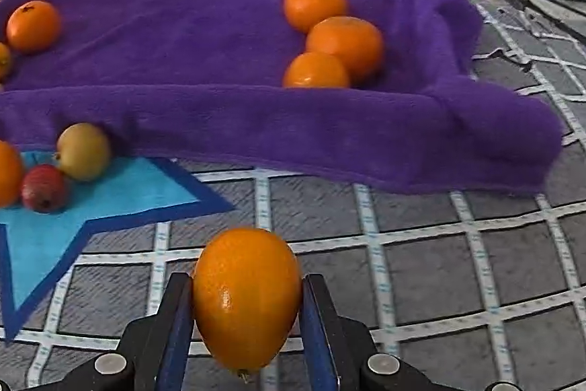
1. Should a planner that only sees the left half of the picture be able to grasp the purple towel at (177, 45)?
Yes
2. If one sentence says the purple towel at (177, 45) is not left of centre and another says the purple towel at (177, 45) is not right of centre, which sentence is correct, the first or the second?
The second
